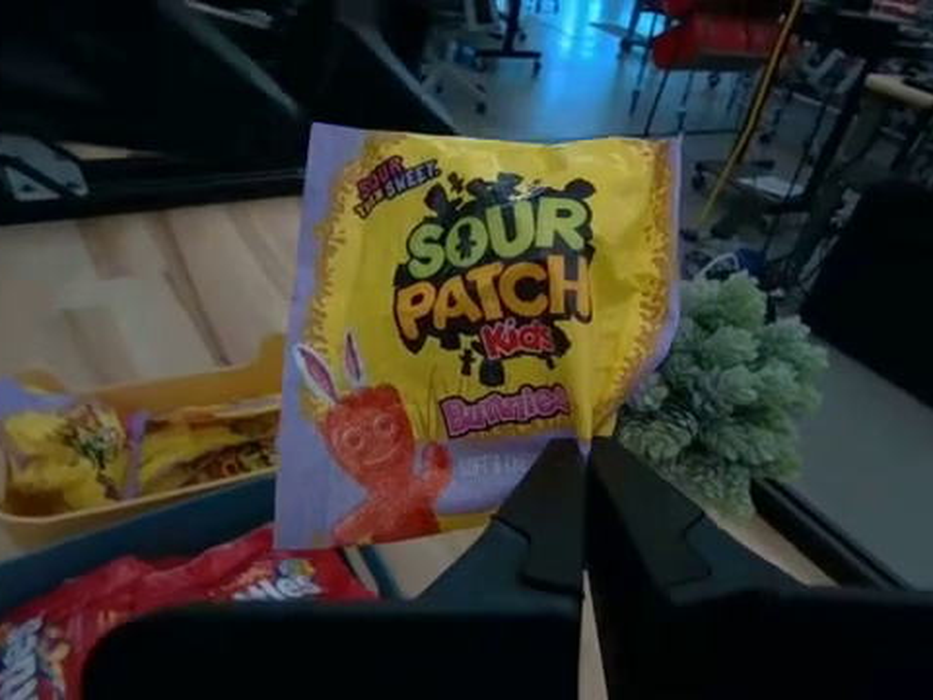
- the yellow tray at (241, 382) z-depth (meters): 0.356
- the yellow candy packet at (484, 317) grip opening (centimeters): 6.9
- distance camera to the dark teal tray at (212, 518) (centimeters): 26.8
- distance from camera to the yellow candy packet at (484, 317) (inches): 4.5
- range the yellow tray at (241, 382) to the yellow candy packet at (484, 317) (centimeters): 28.3
